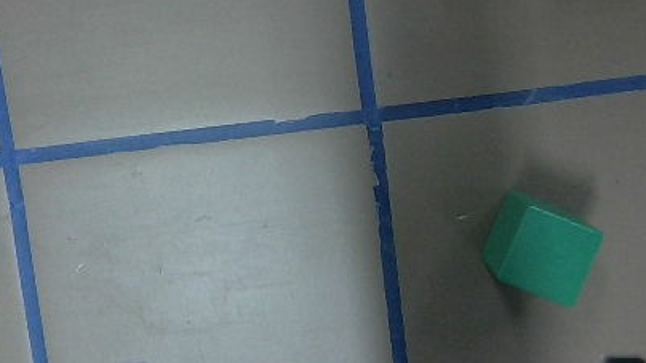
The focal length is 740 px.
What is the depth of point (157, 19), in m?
0.48
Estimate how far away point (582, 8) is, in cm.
47.5
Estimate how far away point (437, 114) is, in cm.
48.2
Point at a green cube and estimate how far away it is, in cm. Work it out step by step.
Pixel: (541, 251)
Opposite edges: (493, 229), (589, 270)
Size in pixels = sqrt((589 - 493)**2 + (270 - 229)**2) = 104 px
Real size ~ 6.1 cm
Distance = focal length * real size / size in pixels = 740 * 6.1 / 104 = 43.4 cm
